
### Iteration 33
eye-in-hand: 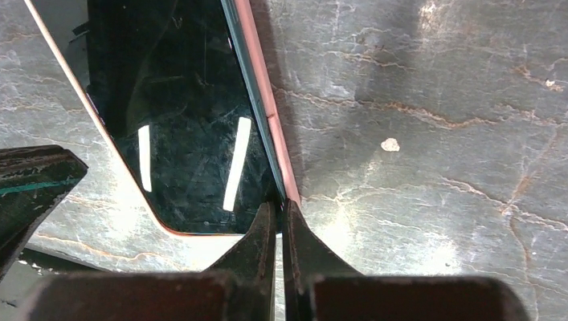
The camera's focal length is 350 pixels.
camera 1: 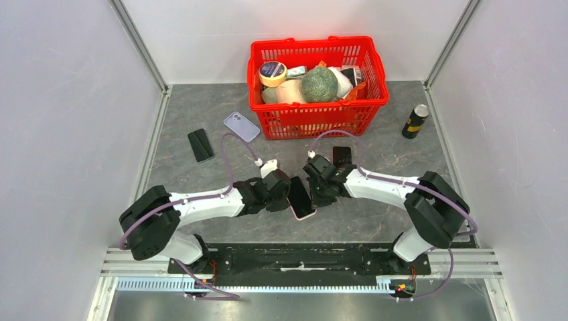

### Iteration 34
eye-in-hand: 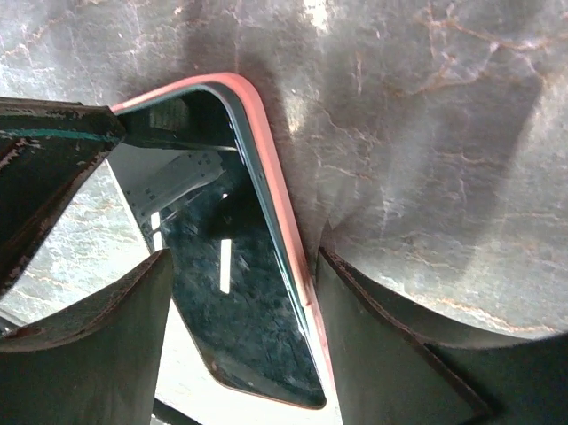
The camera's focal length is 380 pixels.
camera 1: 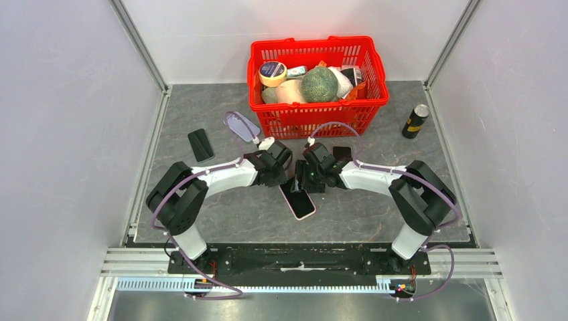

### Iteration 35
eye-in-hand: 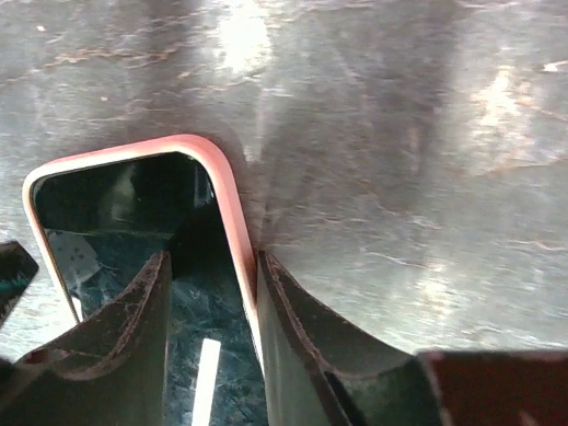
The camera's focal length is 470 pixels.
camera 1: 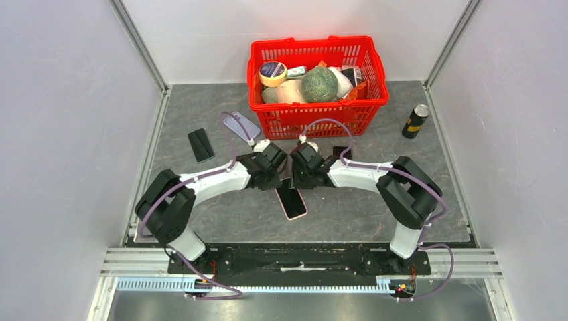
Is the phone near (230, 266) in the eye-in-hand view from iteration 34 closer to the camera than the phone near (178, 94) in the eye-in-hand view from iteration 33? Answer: No.
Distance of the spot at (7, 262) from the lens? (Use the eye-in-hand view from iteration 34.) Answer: 108 millimeters.
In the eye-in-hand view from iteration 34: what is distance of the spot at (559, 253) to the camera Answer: 122 millimeters.
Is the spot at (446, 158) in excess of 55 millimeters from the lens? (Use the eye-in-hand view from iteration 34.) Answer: Yes.
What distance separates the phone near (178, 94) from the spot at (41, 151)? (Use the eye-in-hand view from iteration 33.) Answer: 56 millimeters.
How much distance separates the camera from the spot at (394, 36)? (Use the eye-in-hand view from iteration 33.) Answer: 116 millimeters.
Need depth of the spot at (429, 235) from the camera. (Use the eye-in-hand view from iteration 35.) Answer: 137 millimeters.
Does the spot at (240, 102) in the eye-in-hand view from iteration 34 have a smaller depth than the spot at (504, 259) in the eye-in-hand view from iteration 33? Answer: Yes.
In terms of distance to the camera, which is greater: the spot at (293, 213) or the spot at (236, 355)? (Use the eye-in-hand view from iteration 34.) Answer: The spot at (236, 355).
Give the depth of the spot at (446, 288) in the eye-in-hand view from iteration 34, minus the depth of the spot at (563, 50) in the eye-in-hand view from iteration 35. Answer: 28 millimeters.
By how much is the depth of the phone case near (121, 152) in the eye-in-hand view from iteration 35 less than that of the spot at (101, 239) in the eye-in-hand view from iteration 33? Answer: 71 millimeters.
